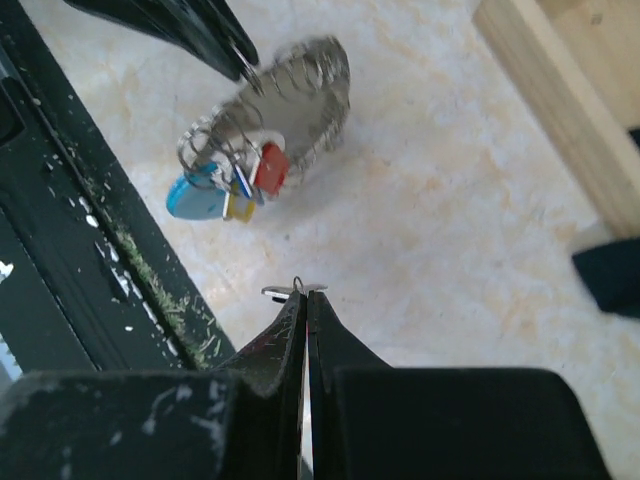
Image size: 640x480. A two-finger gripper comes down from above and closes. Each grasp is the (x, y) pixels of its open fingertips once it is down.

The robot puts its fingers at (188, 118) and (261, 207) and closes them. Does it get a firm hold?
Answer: Yes

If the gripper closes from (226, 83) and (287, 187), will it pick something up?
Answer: Yes

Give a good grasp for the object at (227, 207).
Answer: [[181, 102], [328, 153]]

